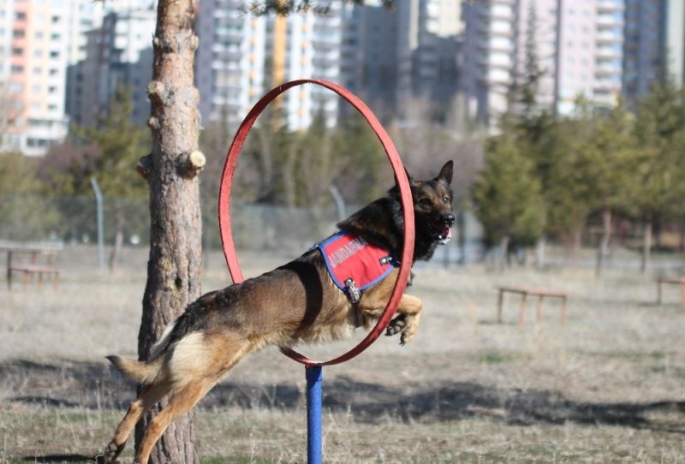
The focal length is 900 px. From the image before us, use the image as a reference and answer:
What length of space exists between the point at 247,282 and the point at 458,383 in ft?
22.2

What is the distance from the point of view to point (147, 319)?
718 centimetres

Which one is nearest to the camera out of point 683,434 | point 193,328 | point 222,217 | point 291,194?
point 193,328

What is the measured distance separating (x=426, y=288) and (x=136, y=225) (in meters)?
11.6

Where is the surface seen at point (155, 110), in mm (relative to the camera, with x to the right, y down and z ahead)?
(-1515, -988, 7258)

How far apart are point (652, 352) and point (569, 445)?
7300 millimetres

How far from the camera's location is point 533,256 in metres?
44.2

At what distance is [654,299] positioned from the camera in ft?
82.9

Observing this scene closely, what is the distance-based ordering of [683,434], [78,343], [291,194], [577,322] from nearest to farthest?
[683,434] < [78,343] < [577,322] < [291,194]

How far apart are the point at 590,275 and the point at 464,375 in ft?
78.2

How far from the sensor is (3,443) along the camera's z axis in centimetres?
788

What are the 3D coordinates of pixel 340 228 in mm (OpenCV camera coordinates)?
(-16, -29, 6750)

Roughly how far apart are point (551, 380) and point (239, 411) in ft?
16.0

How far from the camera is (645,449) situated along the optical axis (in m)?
8.57

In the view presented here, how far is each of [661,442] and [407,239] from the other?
4799 mm

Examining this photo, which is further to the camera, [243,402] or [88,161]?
[88,161]

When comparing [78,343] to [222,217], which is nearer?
[222,217]

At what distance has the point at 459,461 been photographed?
790 cm

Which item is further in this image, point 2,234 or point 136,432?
point 2,234

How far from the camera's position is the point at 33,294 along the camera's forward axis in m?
21.5

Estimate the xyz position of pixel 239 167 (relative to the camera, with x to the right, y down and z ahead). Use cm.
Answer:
(-461, -289, 4003)

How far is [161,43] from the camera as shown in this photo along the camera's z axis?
24.1 feet

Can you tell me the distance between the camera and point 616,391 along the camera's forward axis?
12.1 metres
